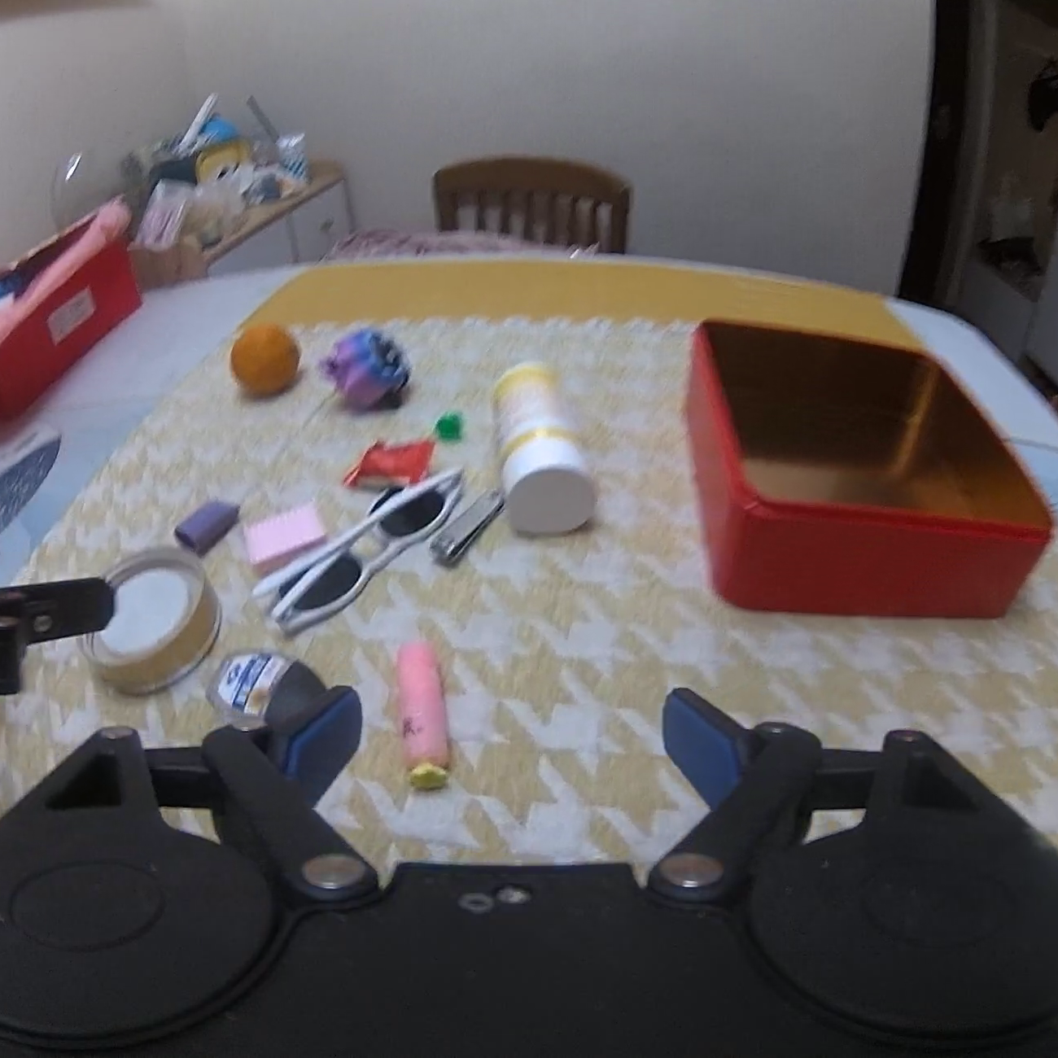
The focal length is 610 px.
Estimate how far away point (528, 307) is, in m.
0.517
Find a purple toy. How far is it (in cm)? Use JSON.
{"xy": [366, 371], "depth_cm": 37.6}
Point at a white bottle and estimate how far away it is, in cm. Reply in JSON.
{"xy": [541, 452], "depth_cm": 28.8}
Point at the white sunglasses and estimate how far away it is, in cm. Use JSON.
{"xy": [366, 550], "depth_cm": 30.9}
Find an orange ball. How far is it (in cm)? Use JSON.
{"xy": [266, 359], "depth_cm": 40.7}
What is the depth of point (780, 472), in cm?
33.8
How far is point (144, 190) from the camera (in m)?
0.792
